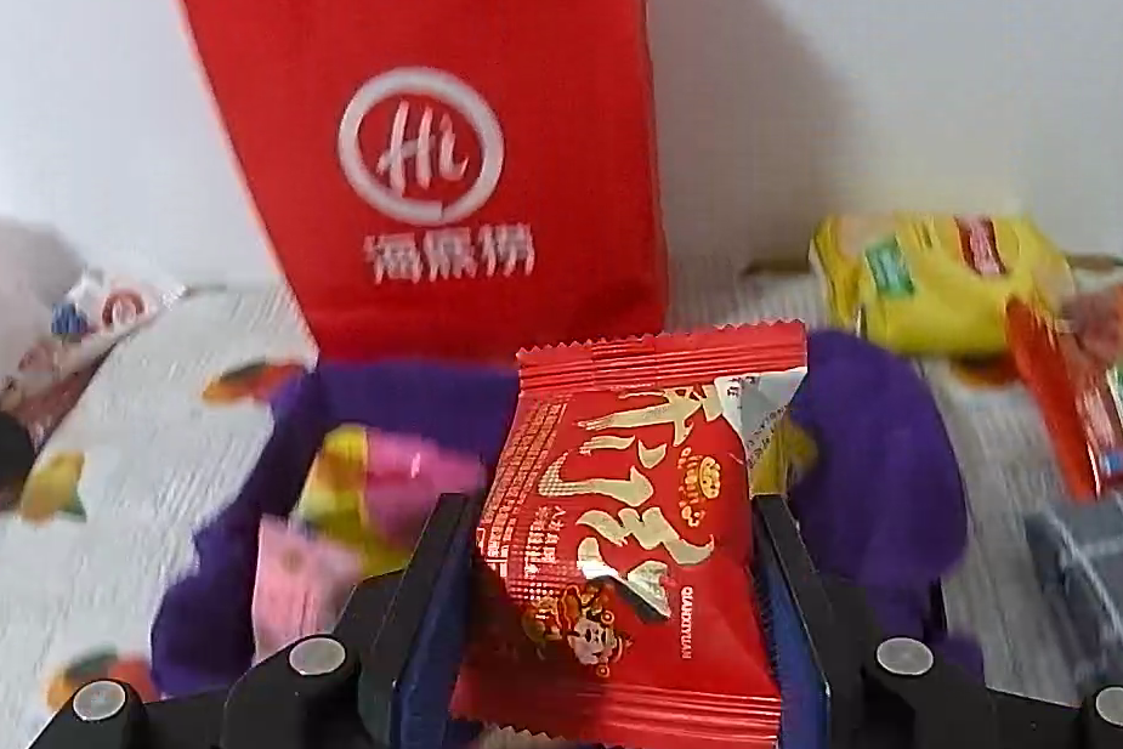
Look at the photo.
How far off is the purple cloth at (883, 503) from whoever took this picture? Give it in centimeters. 31.7 cm
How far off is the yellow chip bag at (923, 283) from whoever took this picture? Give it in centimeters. 40.5 cm
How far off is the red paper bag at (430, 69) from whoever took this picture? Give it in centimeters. 32.4 cm
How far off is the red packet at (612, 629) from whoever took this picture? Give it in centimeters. 9.7 cm
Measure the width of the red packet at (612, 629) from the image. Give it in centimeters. 4.0 cm
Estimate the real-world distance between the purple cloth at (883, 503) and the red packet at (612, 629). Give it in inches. 10.0 in
